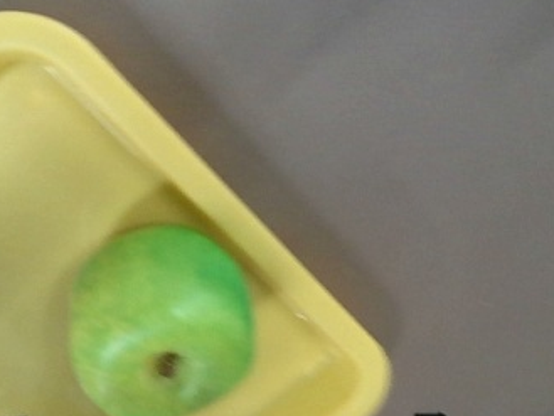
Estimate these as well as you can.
<question>Distance of the spot at pixel (165, 295) from the lens?</question>
<answer>I'd estimate 24.1 cm.</answer>
<question>What is the distance between the spot at pixel (51, 314) and the spot at pixel (277, 31), measured point to point?</question>
<answer>Roughly 16.9 cm.</answer>
<question>Checking: how far is the spot at pixel (51, 314) from my camera right now?</question>
<answer>31.0 cm or so.</answer>
<question>How far away from the viewer does the spot at pixel (277, 31) sit?</question>
<answer>The camera is 27.5 cm from the spot at pixel (277, 31).</answer>
<question>How far is it from the spot at pixel (167, 352) over to the spot at pixel (133, 238)?</question>
<answer>Looks like 4.8 cm.</answer>
<question>Distance of the spot at pixel (167, 352) from the lens?</question>
<answer>24.7 cm.</answer>
<question>Quick one: depth of the spot at pixel (128, 283)?</question>
<answer>It's about 24.3 cm away.</answer>
